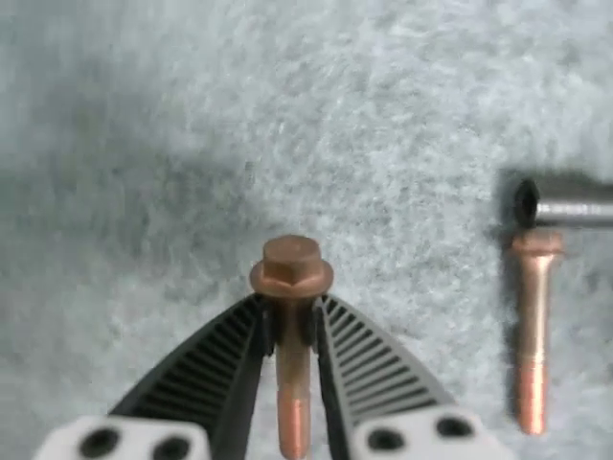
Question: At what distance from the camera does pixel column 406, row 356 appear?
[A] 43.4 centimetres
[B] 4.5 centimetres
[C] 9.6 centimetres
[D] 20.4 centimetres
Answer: [C]

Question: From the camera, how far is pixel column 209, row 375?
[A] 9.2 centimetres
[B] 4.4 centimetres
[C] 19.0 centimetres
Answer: [A]

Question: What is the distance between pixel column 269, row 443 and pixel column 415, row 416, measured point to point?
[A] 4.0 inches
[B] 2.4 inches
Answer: [A]

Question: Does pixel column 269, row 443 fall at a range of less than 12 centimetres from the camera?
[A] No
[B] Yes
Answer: [A]

